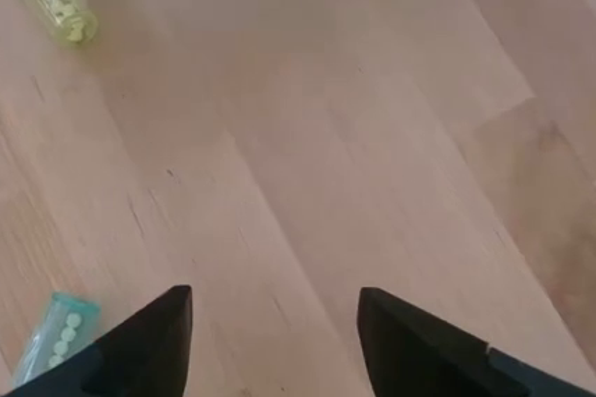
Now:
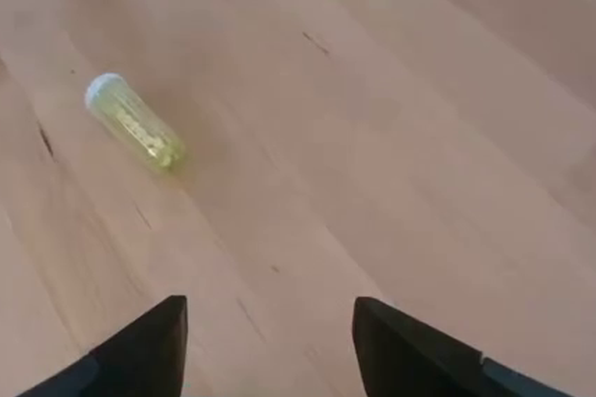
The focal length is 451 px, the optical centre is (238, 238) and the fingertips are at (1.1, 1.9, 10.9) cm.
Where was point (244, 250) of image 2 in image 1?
[145, 149]
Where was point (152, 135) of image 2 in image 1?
[62, 0]
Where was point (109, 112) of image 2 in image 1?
out of view
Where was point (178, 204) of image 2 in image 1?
[81, 83]
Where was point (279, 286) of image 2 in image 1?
[174, 193]
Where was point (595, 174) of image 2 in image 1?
[504, 141]
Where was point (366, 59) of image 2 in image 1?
out of view
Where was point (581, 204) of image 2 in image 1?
[484, 167]
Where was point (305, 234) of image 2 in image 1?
[212, 145]
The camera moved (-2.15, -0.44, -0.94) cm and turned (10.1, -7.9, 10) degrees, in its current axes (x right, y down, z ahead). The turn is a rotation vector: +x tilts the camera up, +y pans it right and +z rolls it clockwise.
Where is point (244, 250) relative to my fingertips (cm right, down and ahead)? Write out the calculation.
In image 1: (145, 149)
Lens distortion: small
With the camera's turn undone = (145, 149) rotated by (-10.1, 7.9, -10) degrees = (203, 242)
Parallax in x = 203 - 244 = -41 px
Pixels from centre = 203 - 238 = -35 px
Depth = (focal length × move right - pixels from centre × move ahead) / parallax = (451 × (-2.15) - (-35) × (-0.94)) / (-41) = (-969.65 - 32.9) / (-41) = -1002.55 / (-41) = 24.5 cm
Right of the camera = (x - centre x) × depth / focal length = (244 - 238) × 24.5 / 451 = 0.3 cm
Down from the camera = (y - centre y) × depth / focal length = (250 - 238) × 24.5 / 451 = 0.7 cm
From the fingertips = (right, down, depth) - fingertips = (0.3, 0.7, 24.5) - (1.1, 1.9, 10.9) = (-0.8, -1.2, 13.6) cm
Would closing now pinch that exact spot? no
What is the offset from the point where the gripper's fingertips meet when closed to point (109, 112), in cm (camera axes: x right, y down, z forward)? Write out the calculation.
In image 1: out of view, so can't triangulate
Depth by eye ≈ 26.2 cm
Right of the camera = (x - centre x) × depth / focal length = (109 - 238) × 26.2 / 451 = -7.5 cm
Down from the camera = (y - centre y) × depth / focal length = (112 - 238) × 26.2 / 451 = -7.3 cm
From the fingertips = (right, down, depth) - fingertips = (-7.5, -7.3, 26.2) - (1.1, 1.9, 10.9) = (-8.6, -9.2, 15.3) cm
Would closing now pinch that exact spot? no
